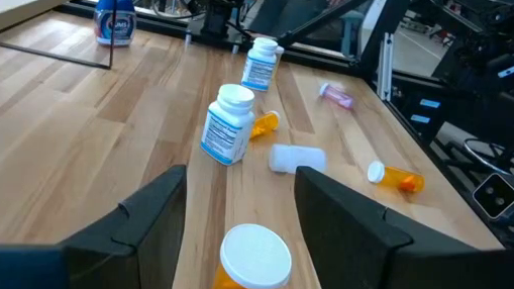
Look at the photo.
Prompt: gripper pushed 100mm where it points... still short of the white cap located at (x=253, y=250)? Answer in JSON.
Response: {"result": false}

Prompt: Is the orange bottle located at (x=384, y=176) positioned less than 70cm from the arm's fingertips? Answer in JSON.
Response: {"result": true}

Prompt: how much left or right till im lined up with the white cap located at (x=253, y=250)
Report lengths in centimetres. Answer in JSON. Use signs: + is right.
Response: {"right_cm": 1.3}

